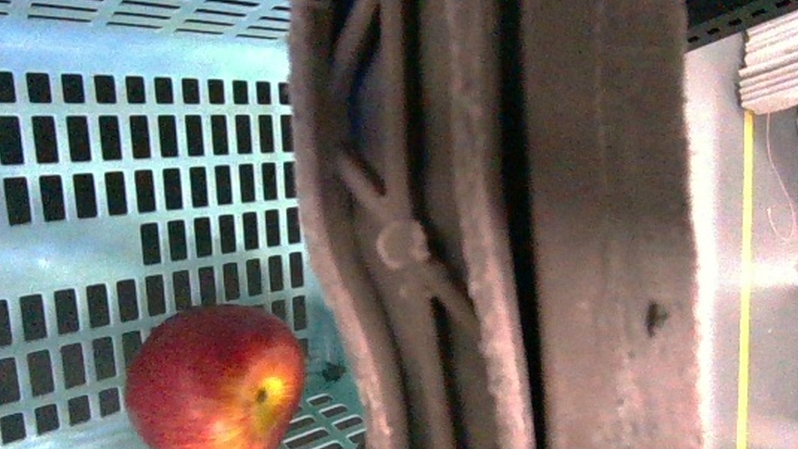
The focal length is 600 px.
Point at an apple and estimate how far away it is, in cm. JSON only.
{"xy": [215, 378], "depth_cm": 23.8}
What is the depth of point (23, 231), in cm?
25.2
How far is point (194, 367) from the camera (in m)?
0.24
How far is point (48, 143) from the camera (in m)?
0.25
